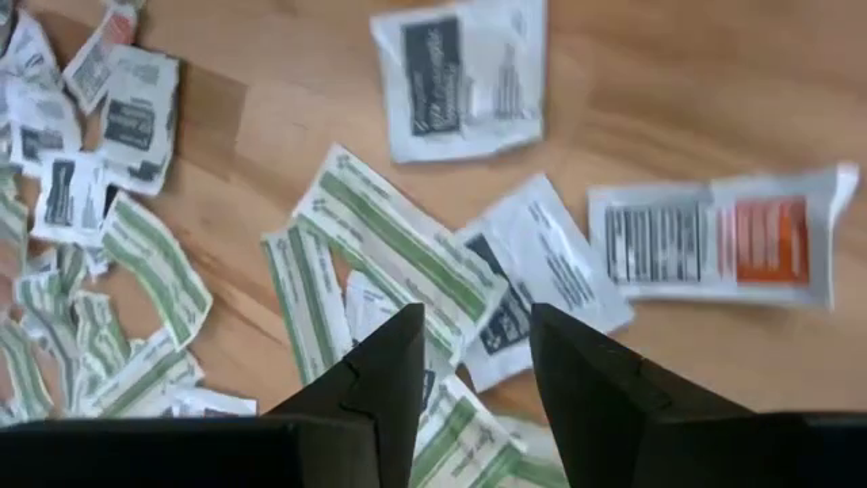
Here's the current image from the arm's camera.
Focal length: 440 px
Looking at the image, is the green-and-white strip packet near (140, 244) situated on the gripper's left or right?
left
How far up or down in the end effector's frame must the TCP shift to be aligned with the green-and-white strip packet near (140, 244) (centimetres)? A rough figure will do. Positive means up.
-2
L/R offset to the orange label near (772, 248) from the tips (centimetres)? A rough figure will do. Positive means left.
-8
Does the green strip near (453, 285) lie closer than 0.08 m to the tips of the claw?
Yes
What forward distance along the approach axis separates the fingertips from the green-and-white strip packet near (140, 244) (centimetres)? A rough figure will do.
11
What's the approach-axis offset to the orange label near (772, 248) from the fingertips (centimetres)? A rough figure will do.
1
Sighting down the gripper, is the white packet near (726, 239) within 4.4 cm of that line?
No
